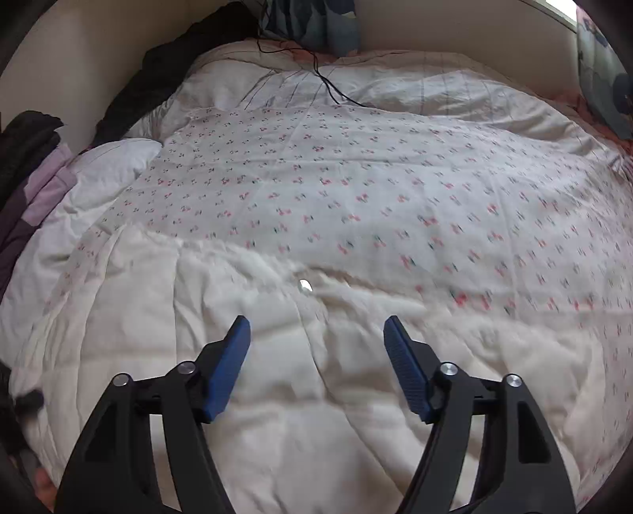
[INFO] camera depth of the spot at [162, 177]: 37.4 cm
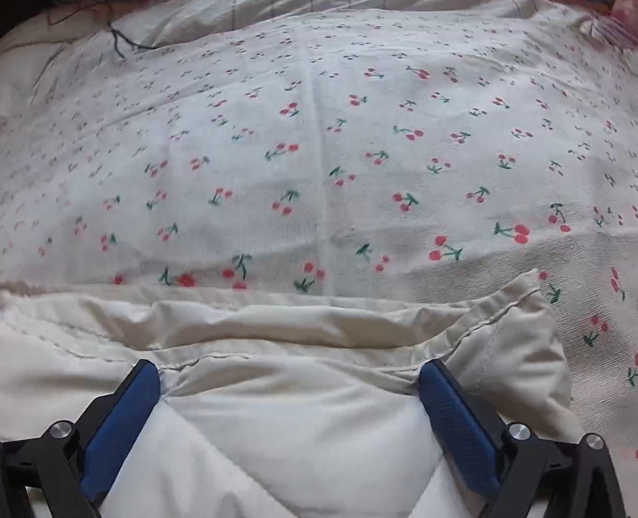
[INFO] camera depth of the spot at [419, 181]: 14.5 cm
